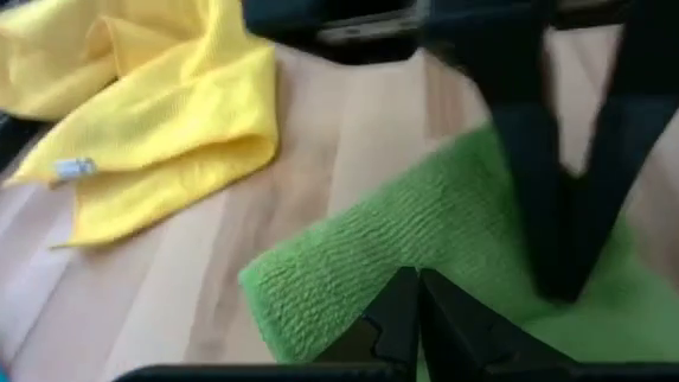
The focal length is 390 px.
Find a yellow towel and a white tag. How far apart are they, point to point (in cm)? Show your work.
Yellow towel: pixel (164, 134), depth ≈ 21.6 cm
White tag: pixel (75, 167), depth ≈ 21.2 cm
Difference across the image ≈ 5.2 cm
Depth difference = 21.6 - 21.2 = 0.4 cm
Straight-line distance = √(difference across the image² + depth difference²) = √(5.2² + 0.4²) = 5.2 cm
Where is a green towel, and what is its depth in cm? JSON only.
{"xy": [435, 221], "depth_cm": 10.8}
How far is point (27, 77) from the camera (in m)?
0.300
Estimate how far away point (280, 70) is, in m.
0.256
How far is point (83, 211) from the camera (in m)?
0.213
